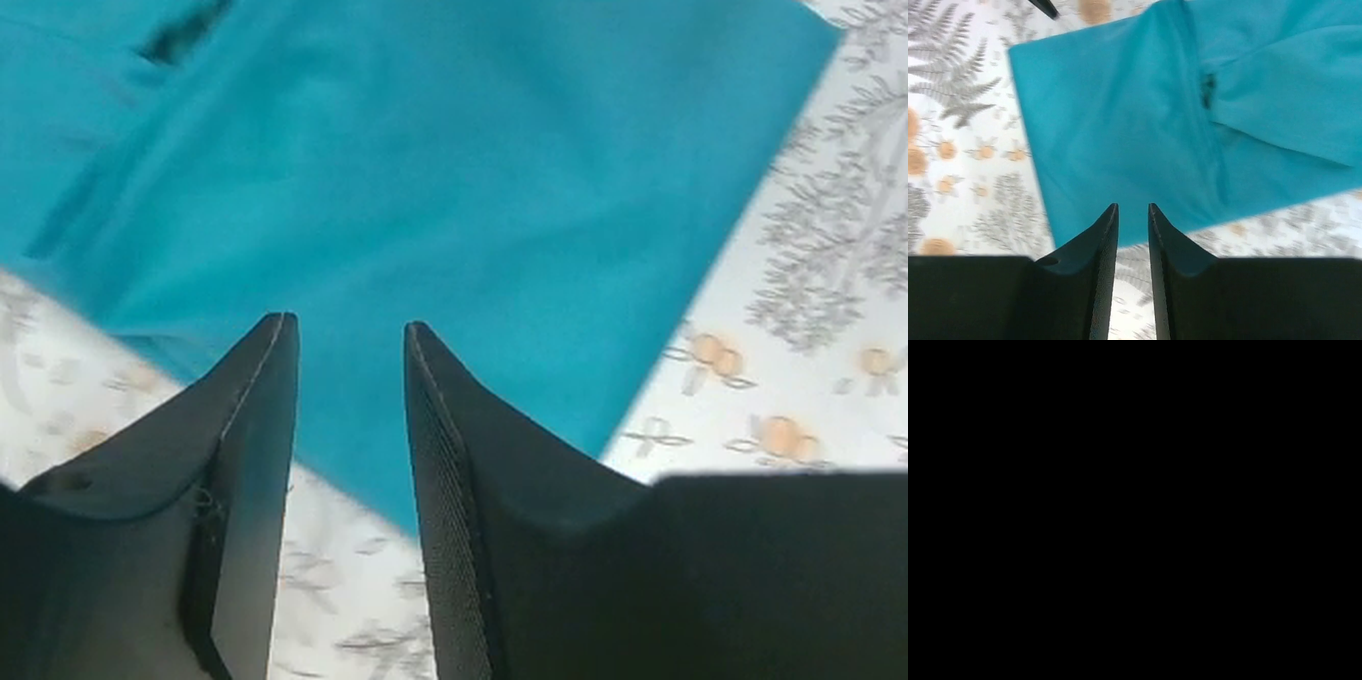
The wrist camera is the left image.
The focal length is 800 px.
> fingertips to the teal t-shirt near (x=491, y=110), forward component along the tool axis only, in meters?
0.121 meters.
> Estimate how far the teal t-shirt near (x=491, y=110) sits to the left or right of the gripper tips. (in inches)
1.8 inches to the right.
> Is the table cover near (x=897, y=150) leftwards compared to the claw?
No.
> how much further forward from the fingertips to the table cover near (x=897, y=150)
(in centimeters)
12.1 centimeters.
